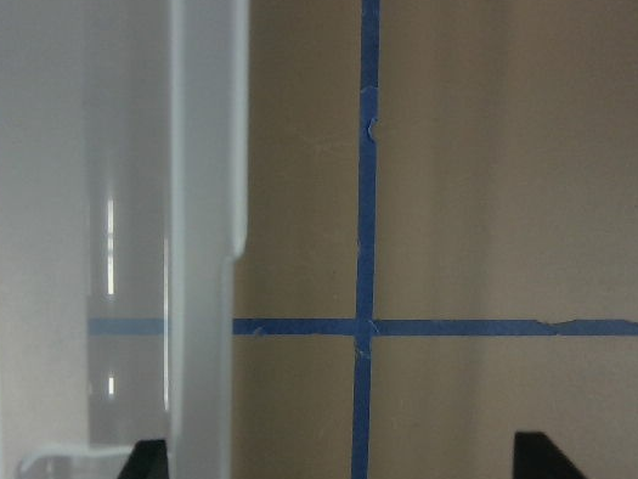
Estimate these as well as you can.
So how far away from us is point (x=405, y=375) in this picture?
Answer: Estimated at 34.1 cm.
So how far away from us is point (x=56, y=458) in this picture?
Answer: Estimated at 33.1 cm.
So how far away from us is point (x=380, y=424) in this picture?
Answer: Estimated at 34.3 cm.
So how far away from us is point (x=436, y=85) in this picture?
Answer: Estimated at 32.0 cm.
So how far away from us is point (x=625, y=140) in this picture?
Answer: Estimated at 33.2 cm.
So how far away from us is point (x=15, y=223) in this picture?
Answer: Estimated at 31.2 cm.
